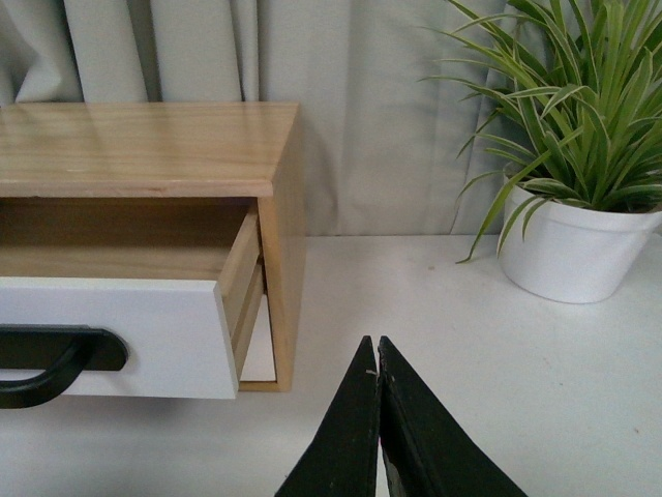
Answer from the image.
nearest pick (the spot at (124, 390), the spot at (368, 62))	The spot at (124, 390)
the spot at (309, 209) z distance from camera	62.0 cm
measured depth of the spot at (372, 228)	65.2 cm
measured depth of the spot at (220, 182)	27.8 cm
the spot at (52, 132) depth value	39.6 cm
distance from camera to the spot at (7, 384)	18.5 cm
